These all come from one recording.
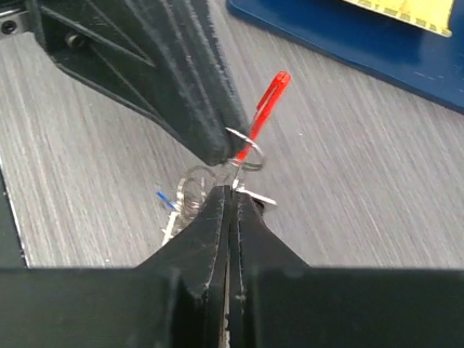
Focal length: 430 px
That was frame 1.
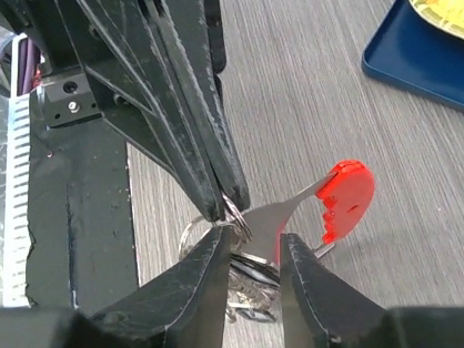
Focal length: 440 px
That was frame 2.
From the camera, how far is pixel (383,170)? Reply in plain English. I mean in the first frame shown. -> From the lens, pixel (383,170) is about 38.8cm away.
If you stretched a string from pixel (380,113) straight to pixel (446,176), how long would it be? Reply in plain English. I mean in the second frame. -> The 3D distance between pixel (380,113) and pixel (446,176) comes to 7.7cm.
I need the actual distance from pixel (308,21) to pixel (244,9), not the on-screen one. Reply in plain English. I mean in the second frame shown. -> Measured point to point, pixel (308,21) and pixel (244,9) are 7.0cm apart.
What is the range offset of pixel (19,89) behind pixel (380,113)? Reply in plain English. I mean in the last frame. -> The offset in depth of pixel (19,89) relative to pixel (380,113) is 11.8cm.
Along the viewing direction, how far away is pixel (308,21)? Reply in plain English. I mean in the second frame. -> The distance from the camera to pixel (308,21) is 42.3cm.
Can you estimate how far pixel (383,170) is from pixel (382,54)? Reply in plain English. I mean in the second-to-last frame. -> The Euclidean distance from pixel (382,54) to pixel (383,170) measures 11.8cm.
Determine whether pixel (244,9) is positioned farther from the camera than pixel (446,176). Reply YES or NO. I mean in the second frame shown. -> YES.
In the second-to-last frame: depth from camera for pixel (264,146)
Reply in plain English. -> Looking through the camera, pixel (264,146) is about 37.8cm away.
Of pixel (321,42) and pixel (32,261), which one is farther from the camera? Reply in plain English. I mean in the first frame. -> Between pixel (321,42) and pixel (32,261), the one that lies farther from the camera is pixel (321,42).
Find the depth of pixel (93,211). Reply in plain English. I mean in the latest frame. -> The range from the camera to pixel (93,211) is 40.1cm.
